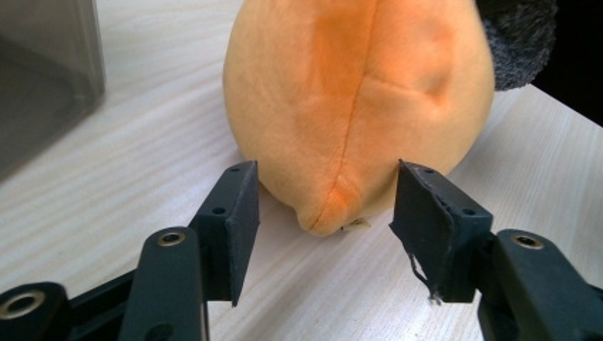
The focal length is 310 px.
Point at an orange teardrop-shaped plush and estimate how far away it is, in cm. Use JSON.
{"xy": [359, 76], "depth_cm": 10.6}
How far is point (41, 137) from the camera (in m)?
0.146
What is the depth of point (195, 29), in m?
0.247
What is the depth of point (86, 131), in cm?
16.2
